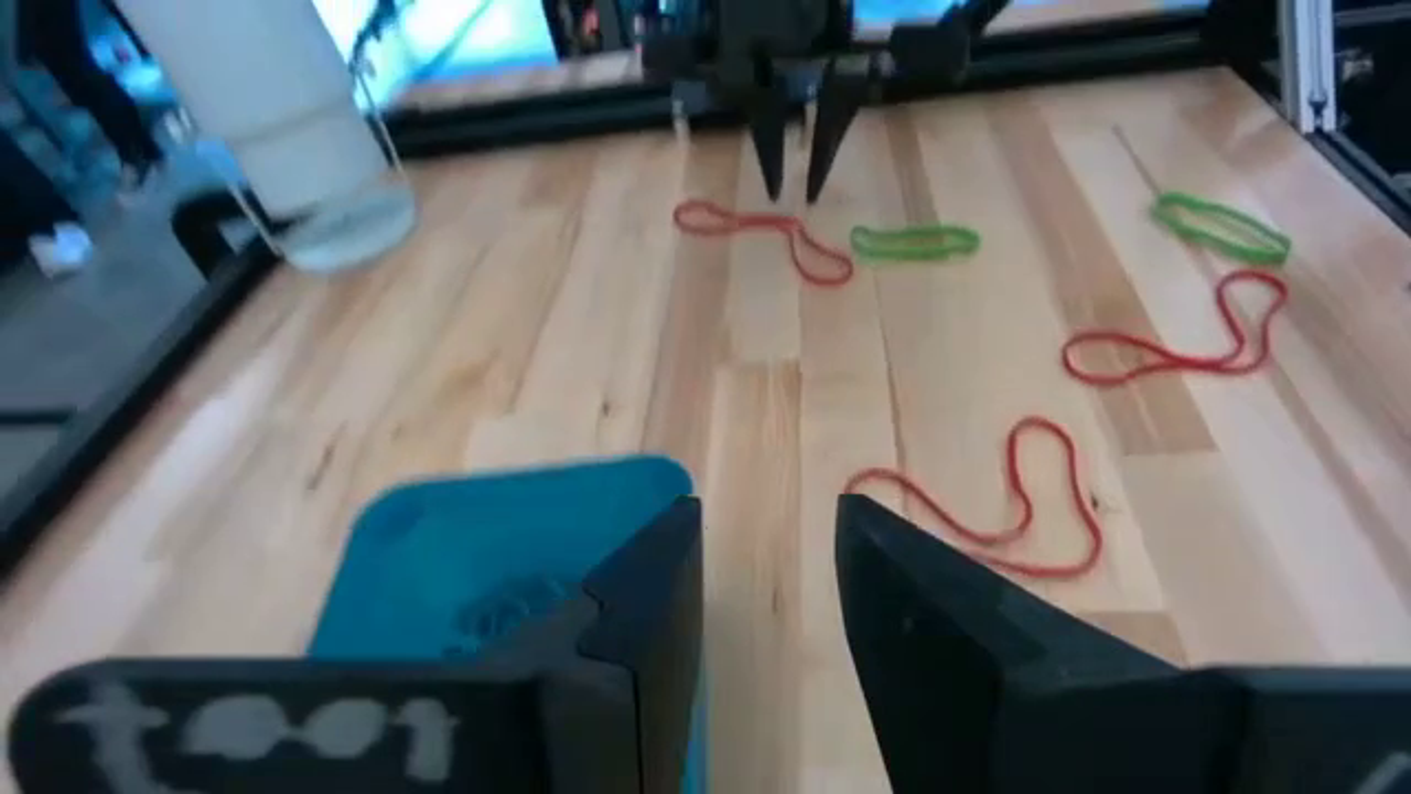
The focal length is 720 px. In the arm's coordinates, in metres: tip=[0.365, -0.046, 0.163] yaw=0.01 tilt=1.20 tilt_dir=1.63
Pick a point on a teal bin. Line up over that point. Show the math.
Teal bin: pixel (488, 550)
Going straight down, the gripper lands: below the image
Gap right in the image ≈ -0.121 m
Gap up in the image ≈ 0.111 m
Image right, in the arm's axes = (cos(yaw), sin(yaw)) = (cos(0.01), sin(0.01)) = (1.000, 0.010)
Image up, in the arm's axes = (-sin(yaw), cos(yaw)) = (-0.010, 1.000)
Move = gap right × image right + gap up × image up = -0.121 × (1.000, 0.010) + 0.111 × (-0.010, 1.000) = (-0.122, 0.110) m
New position = tip + move = (0.365, -0.046) + (-0.122, 0.110) = (0.243, 0.064) m
Distance to move = √((-0.122)² + 0.110²) = 0.164 m
Lined up before the move (within 0.02 m)? 0.164 ≥ 0.02, so no
